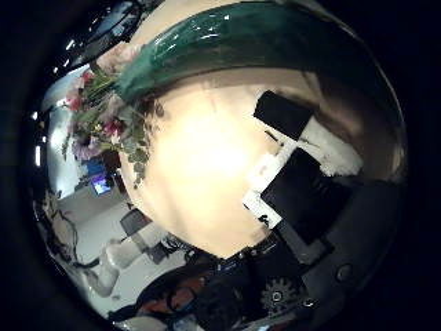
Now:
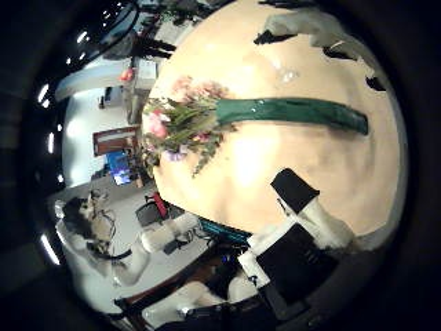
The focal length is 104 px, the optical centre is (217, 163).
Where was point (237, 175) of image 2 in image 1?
[175, 156]
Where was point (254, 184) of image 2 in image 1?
[204, 169]
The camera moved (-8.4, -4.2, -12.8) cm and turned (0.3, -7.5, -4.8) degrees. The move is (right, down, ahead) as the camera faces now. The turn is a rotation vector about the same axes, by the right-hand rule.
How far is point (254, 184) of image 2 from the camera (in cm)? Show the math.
In image 1: (204, 169)
Lens distortion: small
With the camera's turn undone = (204, 169) rotated by (-0.3, 7.5, 4.8) degrees = (217, 169)
Parallax in x = 217 - 254 = -37 px
Pixels from centre = 217 - 217 = 0 px
Depth = (focal length · move right - pixels from centre · move ahead) / parallax = (104 · (-8.4) - 0 · (-12.8)) / (-37) = (-873.6 - 0) / (-37) = -873.6 / (-37) = 23.6 cm
